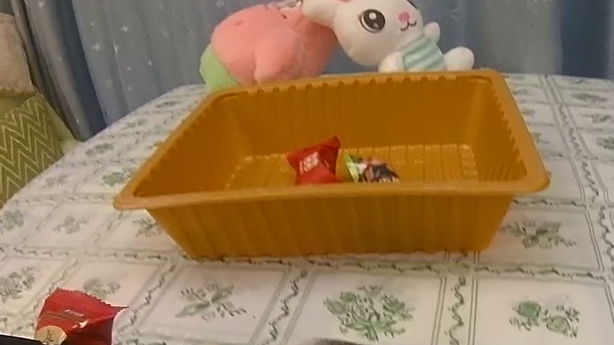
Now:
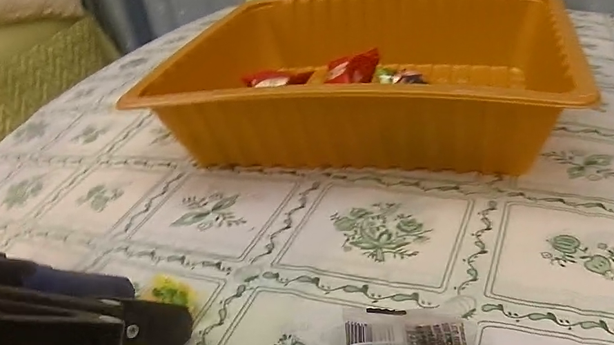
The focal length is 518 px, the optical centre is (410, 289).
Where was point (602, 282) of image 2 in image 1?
[563, 339]
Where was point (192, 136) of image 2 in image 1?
[186, 233]
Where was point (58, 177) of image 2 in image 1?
[48, 269]
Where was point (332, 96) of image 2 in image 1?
[315, 196]
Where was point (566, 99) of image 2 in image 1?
[521, 186]
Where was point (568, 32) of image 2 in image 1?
[514, 114]
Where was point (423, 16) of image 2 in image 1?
[379, 101]
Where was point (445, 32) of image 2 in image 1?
[399, 115]
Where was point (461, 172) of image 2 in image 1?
[430, 252]
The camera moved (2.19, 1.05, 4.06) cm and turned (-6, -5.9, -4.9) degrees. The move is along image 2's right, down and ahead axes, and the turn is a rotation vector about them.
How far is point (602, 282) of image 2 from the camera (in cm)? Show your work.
In image 1: (563, 339)
Lens distortion: too large to triangulate
Estimated depth ≈ 22.0 cm
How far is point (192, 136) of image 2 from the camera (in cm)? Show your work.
In image 1: (186, 233)
Lens distortion: too large to triangulate
Estimated depth ≈ 28.9 cm
